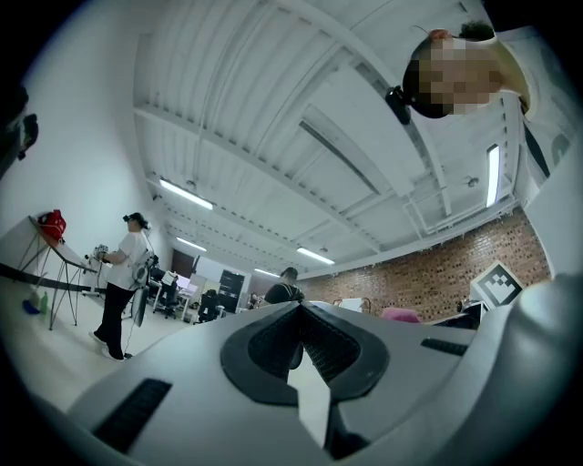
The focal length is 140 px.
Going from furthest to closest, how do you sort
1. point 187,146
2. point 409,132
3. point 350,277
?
point 350,277, point 187,146, point 409,132

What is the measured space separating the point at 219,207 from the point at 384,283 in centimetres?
438.7

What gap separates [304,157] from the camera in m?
1.81

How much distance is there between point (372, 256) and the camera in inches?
136.62

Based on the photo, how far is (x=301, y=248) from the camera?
129.32 inches

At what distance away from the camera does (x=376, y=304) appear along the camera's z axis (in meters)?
2.79

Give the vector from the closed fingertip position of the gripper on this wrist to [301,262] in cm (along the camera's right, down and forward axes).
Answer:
(16.6, 111.9, 518.8)

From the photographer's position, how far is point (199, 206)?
3072 mm

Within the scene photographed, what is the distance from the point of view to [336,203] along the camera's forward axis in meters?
2.47

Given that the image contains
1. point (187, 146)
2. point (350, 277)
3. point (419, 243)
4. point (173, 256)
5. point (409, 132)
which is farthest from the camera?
point (173, 256)

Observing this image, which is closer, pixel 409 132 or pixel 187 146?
pixel 409 132

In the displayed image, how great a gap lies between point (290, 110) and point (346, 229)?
227.6 cm

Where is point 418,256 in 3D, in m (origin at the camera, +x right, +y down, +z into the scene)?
(2.692, 0.523, 2.451)

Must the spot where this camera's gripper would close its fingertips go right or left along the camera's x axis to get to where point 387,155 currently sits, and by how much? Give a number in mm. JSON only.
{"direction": "right", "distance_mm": 990}

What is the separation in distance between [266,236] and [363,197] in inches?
97.90

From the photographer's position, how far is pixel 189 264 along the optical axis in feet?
17.17

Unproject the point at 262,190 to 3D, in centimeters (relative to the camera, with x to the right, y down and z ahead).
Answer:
(-64.6, -78.6, 244.7)

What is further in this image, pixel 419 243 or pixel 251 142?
pixel 419 243

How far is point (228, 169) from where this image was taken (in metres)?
2.10

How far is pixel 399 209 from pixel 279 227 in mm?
2713

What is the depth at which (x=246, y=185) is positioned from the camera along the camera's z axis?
2374mm

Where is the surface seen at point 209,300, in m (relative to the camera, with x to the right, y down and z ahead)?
(-2.598, 2.025, 3.424)

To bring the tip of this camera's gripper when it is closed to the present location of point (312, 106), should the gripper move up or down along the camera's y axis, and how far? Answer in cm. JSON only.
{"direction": "up", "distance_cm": 126.4}

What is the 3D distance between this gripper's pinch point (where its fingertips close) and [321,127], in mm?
1587

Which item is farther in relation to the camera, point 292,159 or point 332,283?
point 332,283

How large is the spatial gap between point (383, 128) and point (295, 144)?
108.5 centimetres

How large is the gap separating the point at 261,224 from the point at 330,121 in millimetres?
2763
